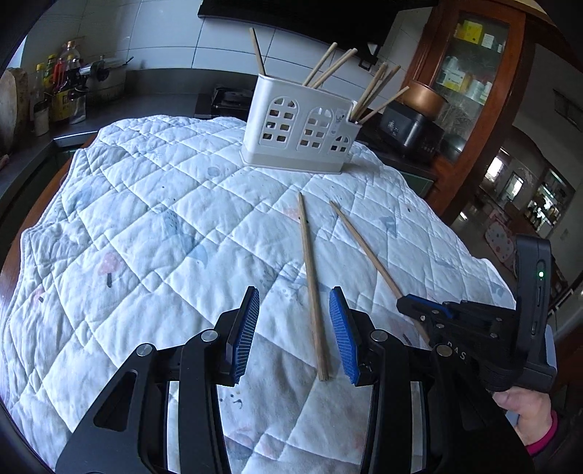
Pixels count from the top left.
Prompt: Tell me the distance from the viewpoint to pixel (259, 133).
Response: 30.9 cm from the camera.

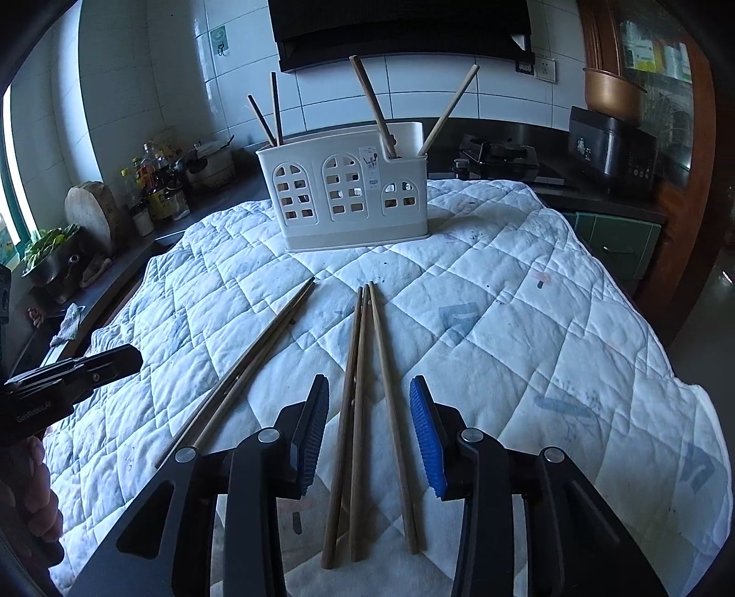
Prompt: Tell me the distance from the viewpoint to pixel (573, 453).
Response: 13.2 cm from the camera.

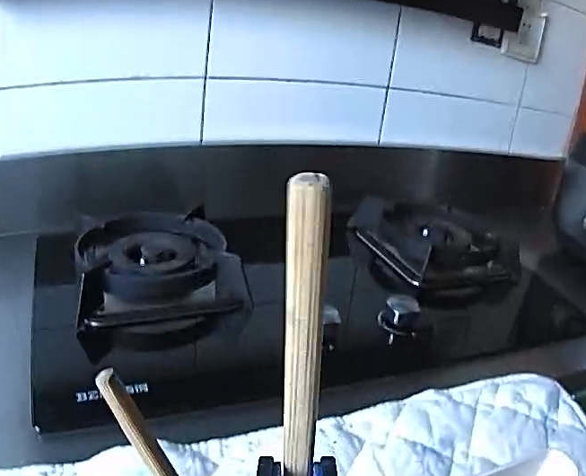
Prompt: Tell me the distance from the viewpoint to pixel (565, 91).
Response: 111.8 cm from the camera.

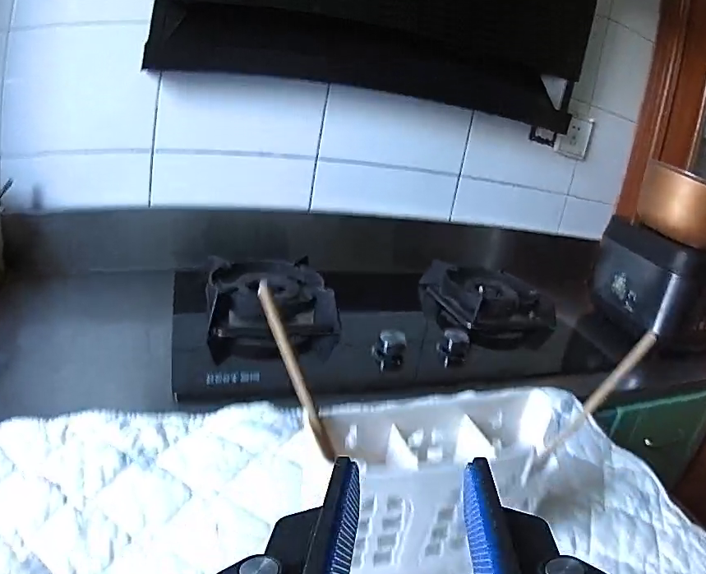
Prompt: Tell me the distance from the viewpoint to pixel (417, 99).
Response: 101.7 cm from the camera.

